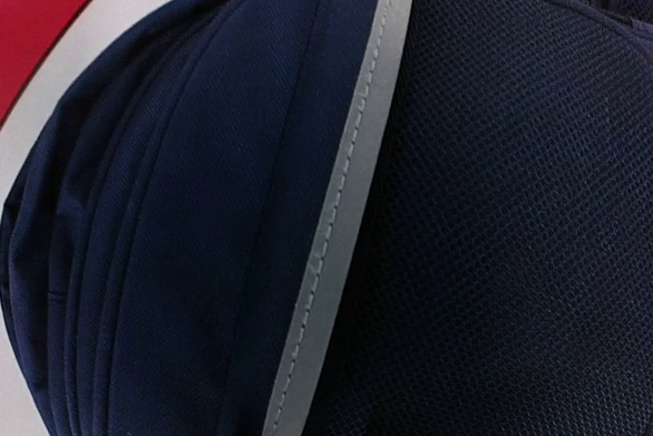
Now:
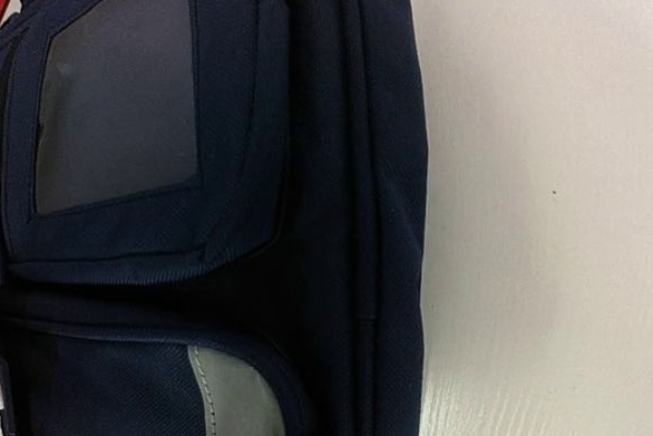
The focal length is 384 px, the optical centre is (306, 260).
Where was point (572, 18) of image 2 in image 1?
out of view
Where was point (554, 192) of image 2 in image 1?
out of view
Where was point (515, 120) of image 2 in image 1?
out of view
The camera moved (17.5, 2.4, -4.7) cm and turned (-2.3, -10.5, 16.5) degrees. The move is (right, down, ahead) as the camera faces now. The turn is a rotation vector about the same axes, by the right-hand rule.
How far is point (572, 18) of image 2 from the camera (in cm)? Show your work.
Match in image 1: out of view, so can't triangulate
Depth by eye: about 11.4 cm
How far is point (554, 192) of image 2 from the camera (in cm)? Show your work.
Match in image 1: out of view, so can't triangulate
Depth by eye: about 12.6 cm
